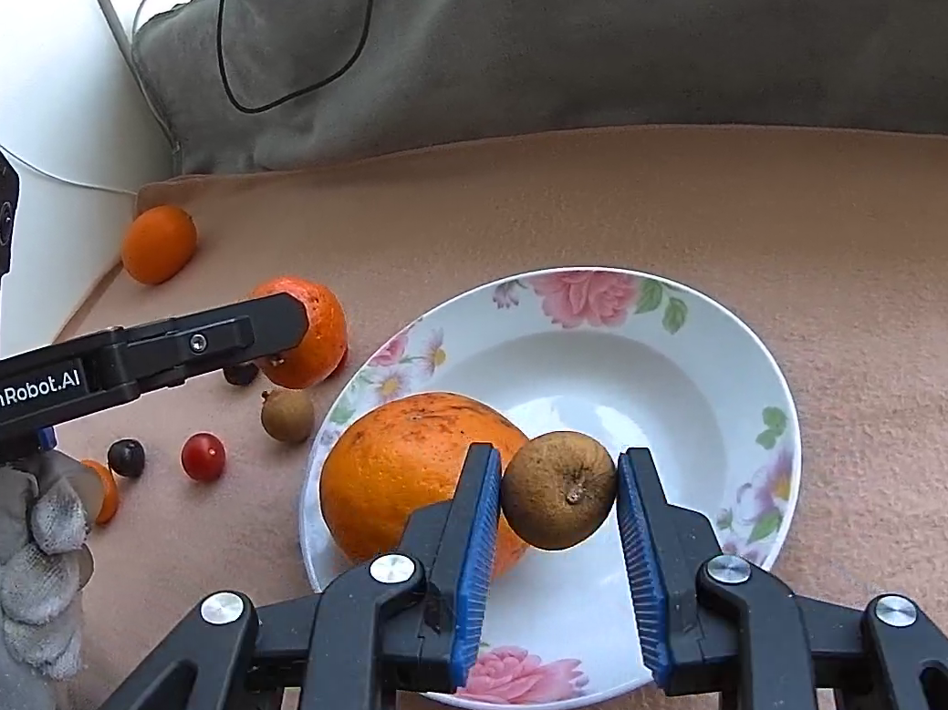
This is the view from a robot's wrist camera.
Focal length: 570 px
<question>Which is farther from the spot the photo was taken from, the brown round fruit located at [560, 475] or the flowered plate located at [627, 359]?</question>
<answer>The flowered plate is more distant.</answer>
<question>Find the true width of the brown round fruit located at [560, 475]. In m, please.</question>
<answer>Probably around 0.026 m.</answer>
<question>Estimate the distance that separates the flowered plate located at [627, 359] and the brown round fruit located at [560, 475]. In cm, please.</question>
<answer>That's roughly 11.9 cm.</answer>
